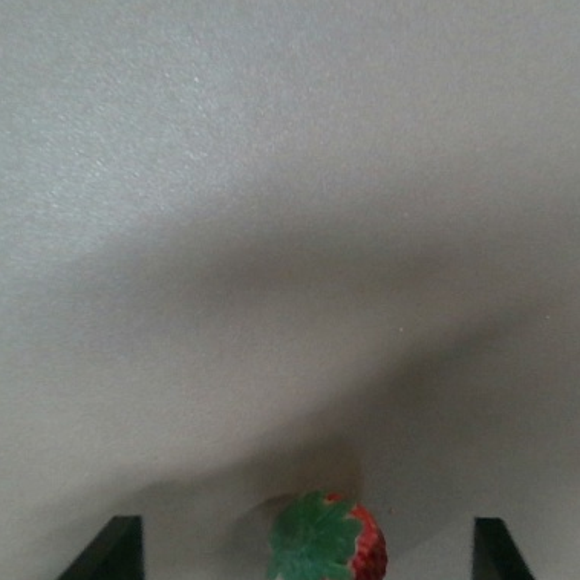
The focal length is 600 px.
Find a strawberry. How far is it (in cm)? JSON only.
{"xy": [329, 559], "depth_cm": 15.4}
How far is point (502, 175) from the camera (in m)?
0.166
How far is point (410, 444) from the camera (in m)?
0.176
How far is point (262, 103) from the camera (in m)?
0.154
